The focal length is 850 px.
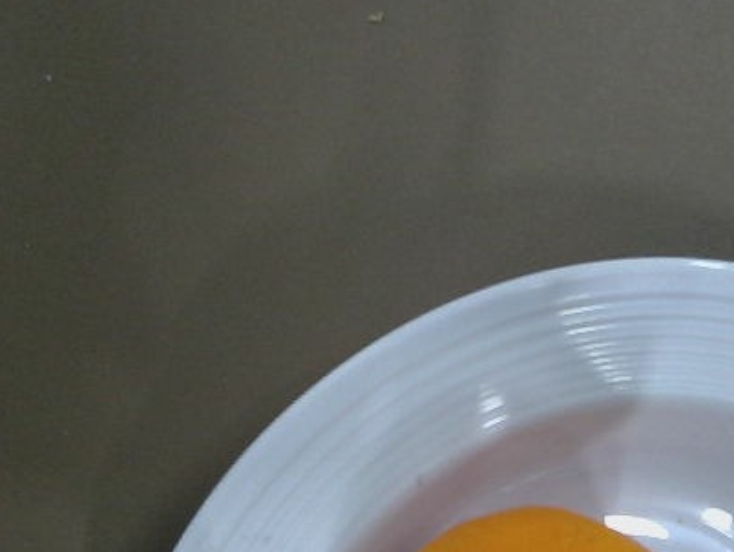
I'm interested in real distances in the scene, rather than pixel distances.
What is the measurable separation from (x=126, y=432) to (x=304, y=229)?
61 mm

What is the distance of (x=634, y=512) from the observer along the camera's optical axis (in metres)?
0.19

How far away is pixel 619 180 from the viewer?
201 millimetres

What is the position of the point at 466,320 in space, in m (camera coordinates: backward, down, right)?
(-0.166, 0.009, 0.020)

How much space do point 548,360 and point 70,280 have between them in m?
0.11

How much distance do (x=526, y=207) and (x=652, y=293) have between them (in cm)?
4.3

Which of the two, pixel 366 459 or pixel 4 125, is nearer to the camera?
pixel 366 459

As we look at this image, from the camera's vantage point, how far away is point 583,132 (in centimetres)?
20.0

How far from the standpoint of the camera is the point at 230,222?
0.650 feet

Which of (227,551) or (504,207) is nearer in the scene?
(227,551)

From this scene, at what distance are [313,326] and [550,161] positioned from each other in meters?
0.07

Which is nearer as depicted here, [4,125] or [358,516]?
[358,516]

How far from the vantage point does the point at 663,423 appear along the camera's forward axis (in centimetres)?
17.8

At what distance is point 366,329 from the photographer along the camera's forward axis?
19.9 cm

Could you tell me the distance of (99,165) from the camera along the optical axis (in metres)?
0.20

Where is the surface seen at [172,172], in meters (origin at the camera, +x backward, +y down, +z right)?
(-0.198, -0.023, -0.044)

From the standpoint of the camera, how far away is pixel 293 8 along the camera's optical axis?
19.8cm

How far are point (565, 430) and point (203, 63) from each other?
11.5cm

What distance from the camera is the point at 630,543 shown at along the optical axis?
0.524ft

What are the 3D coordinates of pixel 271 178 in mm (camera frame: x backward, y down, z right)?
(-198, -22, -22)

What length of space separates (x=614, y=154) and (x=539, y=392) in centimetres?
6.6
